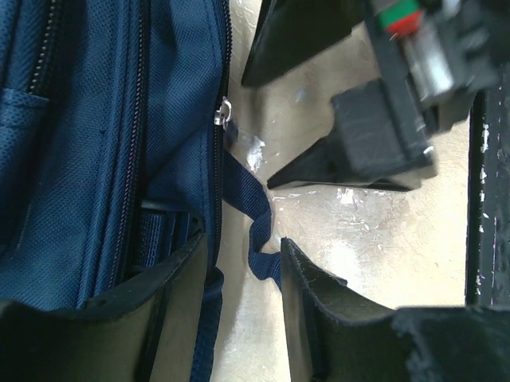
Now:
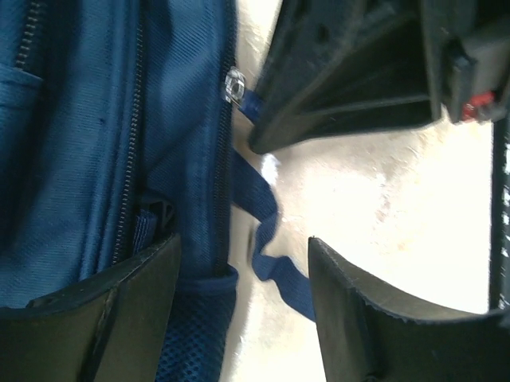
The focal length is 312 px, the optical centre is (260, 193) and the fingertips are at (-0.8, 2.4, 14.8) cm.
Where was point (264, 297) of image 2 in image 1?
[253, 298]
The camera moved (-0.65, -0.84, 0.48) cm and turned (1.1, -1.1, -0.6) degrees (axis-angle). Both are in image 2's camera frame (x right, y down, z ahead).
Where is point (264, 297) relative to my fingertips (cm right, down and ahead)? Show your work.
Same point in image 1: (253, 298)
Lens distortion: small
Without the rotation = (253, 298) rotated by (-1.1, 1.1, 0.6) degrees = (258, 305)
Parallax in y = 305 - 297 = 8 px, too small to triangulate
Depth by eye: about 20.2 cm
Right of the camera = (x - centre x) * depth / focal length = (264 - 260) * 20.2 / 312 = 0.3 cm
Down from the camera = (y - centre y) * depth / focal length = (297 - 193) * 20.2 / 312 = 6.7 cm
From the fingertips = (right, down, depth) - fingertips = (0.3, 6.7, 20.2) - (-0.8, 2.4, 14.8) = (1.1, 4.3, 5.4) cm
Would the fingertips close on that exact spot? no
